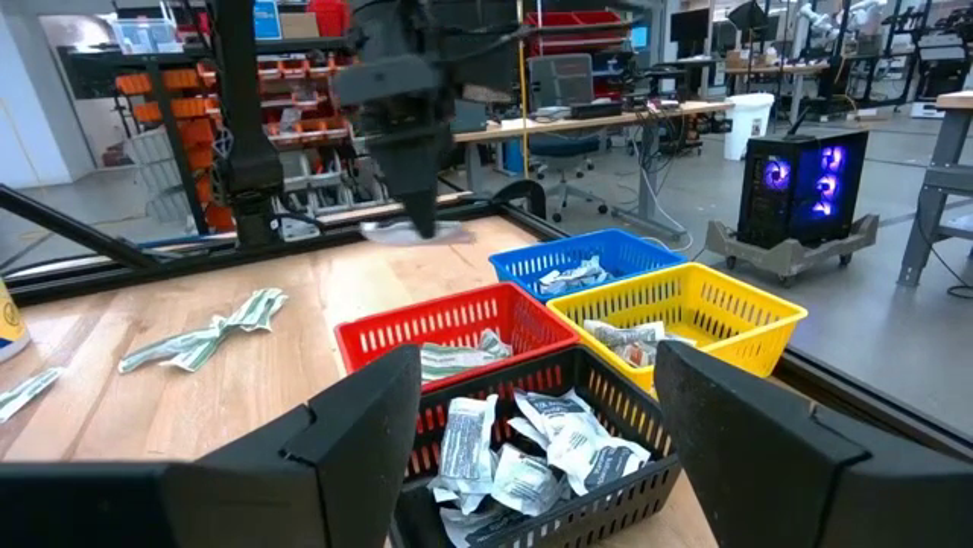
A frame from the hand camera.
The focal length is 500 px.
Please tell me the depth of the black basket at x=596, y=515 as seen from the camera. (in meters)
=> roughly 0.240 metres
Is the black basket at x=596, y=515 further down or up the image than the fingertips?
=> down
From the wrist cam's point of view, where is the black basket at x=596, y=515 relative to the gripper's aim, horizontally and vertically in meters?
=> right: 0.042 metres, down: 0.136 metres
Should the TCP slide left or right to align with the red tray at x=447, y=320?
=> left
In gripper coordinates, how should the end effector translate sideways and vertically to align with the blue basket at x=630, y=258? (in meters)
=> right: 0.133 metres, down: 0.101 metres
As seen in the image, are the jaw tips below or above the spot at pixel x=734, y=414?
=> above
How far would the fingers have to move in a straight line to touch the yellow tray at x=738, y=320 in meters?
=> roughly 0.336 metres
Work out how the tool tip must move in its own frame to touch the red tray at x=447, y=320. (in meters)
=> left: 0.044 metres, down: 0.120 metres, forward: 0.274 metres
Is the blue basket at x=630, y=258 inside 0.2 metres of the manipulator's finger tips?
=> no
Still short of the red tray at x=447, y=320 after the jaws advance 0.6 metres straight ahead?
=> no
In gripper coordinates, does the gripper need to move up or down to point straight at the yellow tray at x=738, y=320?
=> down
